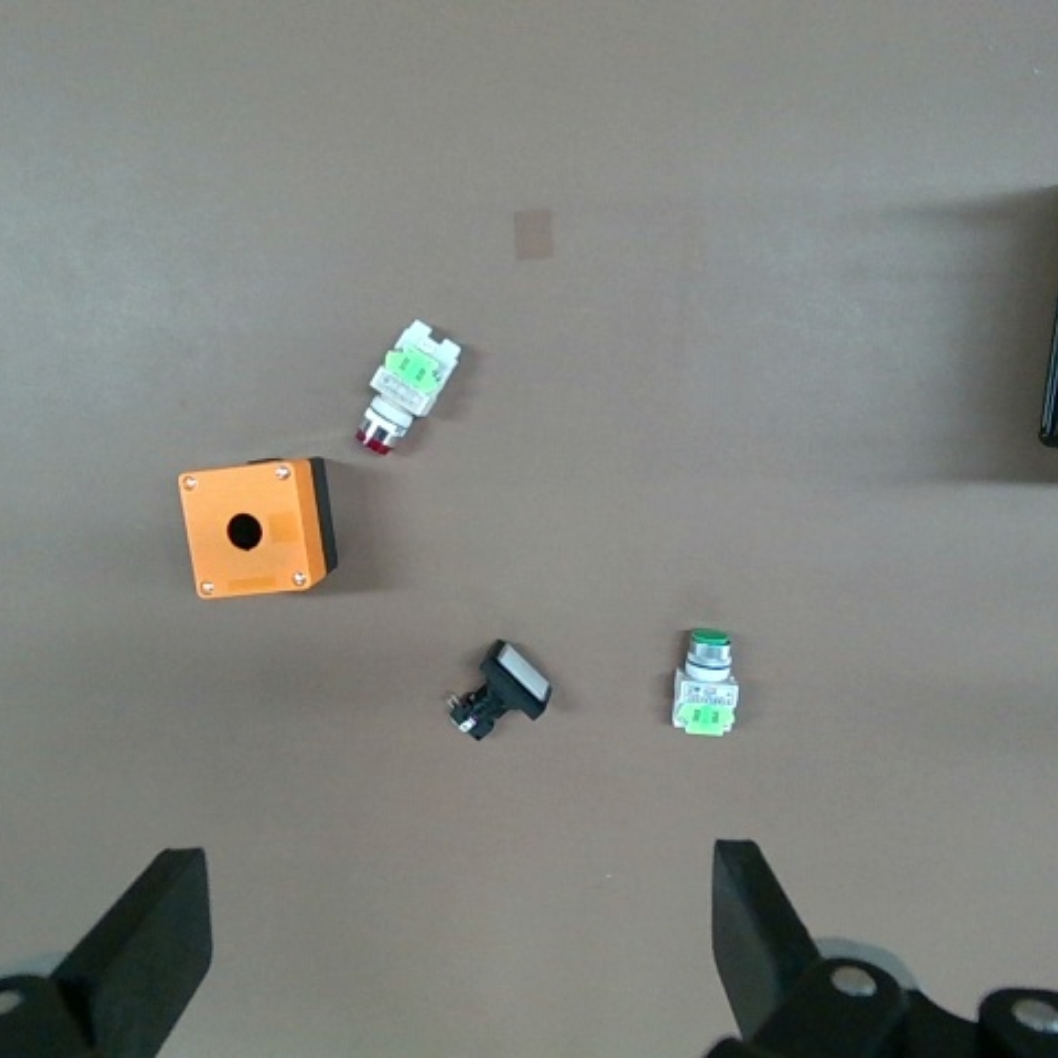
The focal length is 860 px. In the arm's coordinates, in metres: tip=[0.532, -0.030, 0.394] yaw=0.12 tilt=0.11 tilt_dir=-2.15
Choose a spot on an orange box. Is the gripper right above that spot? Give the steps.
Orange box: pixel (261, 538)
Going straight down, the gripper lands at: (548, 528)
Offset right in the picture ≈ -0.166 m
Offset up in the picture ≈ 0.006 m
Picture right, in the arm's axes = (cos(yaw), sin(yaw)) = (cos(0.12), sin(0.12)) = (0.993, 0.120)
Picture up, in the arm's axes = (-sin(yaw), cos(yaw)) = (-0.120, 0.993)
Move = offset right × picture right + offset up × picture up = -0.166 × (0.993, 0.120) + 0.006 × (-0.120, 0.993) = (-0.166, -0.014) m
New position = tip + move = (0.532, -0.030) + (-0.166, -0.014) = (0.366, -0.044) m
Length of the move = √((-0.166)² + (-0.014)²) = 0.167 m
Lined up (within 0.02 m)? 0.167 ≥ 0.02, so no
